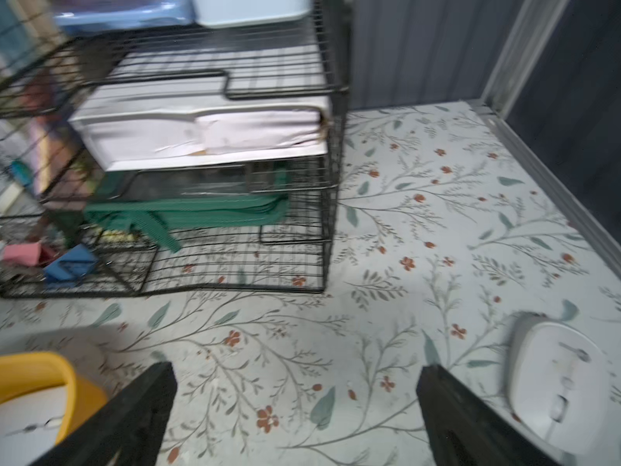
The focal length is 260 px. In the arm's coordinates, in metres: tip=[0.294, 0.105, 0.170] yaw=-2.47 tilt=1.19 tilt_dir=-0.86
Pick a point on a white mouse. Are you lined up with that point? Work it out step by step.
White mouse: pixel (559, 381)
Going straight down, the gripper lands at: (315, 433)
Gap right in the picture ≈ 0.195 m
Gap up in the picture ≈ 0.029 m
Picture right, in the arm's axes = (cos(yaw), sin(yaw)) = (cos(-2.47), sin(-2.47)) = (-0.783, -0.622)
Picture up, in the arm's axes = (-sin(yaw), cos(yaw)) = (0.622, -0.783)
Move = gap right * picture right + gap up * picture up = 0.195 * (-0.783, -0.622) + 0.029 * (0.622, -0.783) = (-0.135, -0.144) m
Target = tip + move = (0.294, 0.105) + (-0.135, -0.144) = (0.159, -0.039) m
Length of the move = sqrt((-0.135)^2 + (-0.144)^2) = 0.197 m
Lined up (within 0.02 m)? 0.197 >= 0.02, so no
